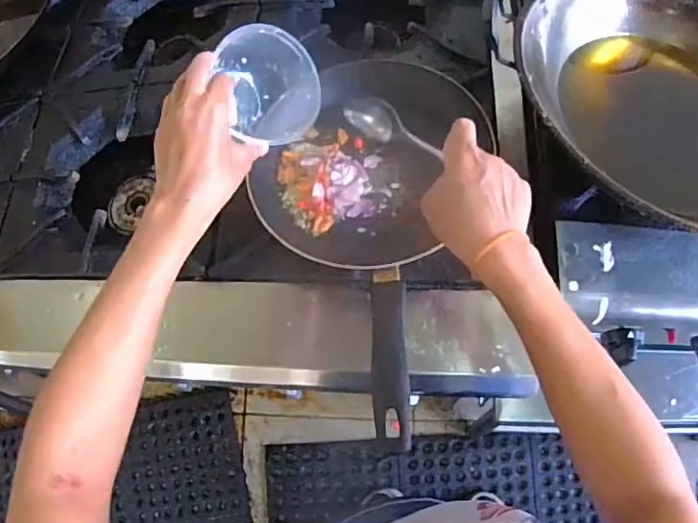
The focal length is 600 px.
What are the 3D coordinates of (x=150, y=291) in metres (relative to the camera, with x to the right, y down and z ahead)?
(-0.130, 0.017, 0.374)

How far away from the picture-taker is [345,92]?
2.175ft

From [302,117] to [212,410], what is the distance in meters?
1.004

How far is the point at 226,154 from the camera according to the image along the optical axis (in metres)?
0.428

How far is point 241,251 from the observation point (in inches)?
24.29

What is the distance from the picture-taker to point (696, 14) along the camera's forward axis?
637mm

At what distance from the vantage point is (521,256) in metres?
0.390

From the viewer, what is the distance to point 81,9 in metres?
0.833

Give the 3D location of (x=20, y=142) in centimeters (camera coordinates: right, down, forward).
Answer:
(-46.3, -17.9, 73.6)

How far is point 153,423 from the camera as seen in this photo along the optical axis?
4.526 feet

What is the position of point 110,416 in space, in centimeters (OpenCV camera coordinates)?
(-14.9, 9.3, 33.7)

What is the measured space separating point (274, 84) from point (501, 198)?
9.76 inches

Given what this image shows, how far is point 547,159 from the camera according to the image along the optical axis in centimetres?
63.3

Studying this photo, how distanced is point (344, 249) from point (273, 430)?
877mm

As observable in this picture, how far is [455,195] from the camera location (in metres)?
0.413
